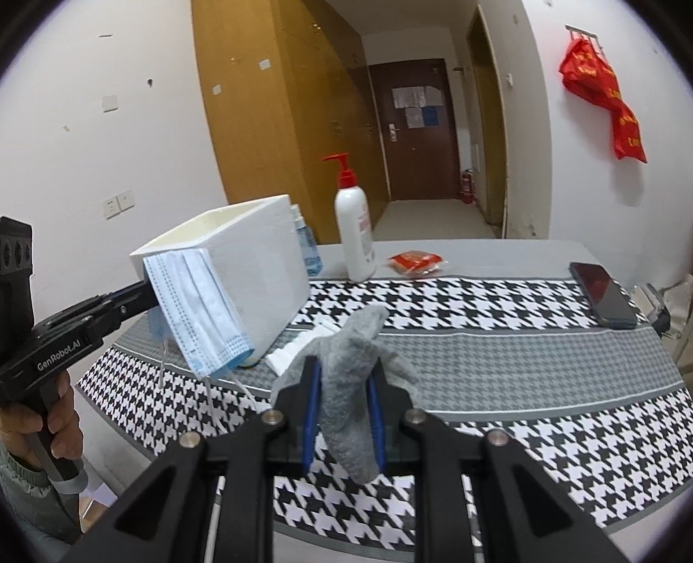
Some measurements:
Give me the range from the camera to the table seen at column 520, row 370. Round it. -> Looks like 22 cm.
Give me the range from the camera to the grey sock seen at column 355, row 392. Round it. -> Looks like 10 cm.
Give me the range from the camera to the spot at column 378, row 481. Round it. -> Looks like 17 cm.
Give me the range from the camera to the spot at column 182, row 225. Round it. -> Looks like 36 cm.
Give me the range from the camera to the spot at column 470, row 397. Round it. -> Looks like 22 cm.
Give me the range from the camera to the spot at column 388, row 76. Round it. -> Looks like 291 cm.
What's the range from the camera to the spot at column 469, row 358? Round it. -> 26 cm or so.
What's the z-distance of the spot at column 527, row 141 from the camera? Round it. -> It's 115 cm away.
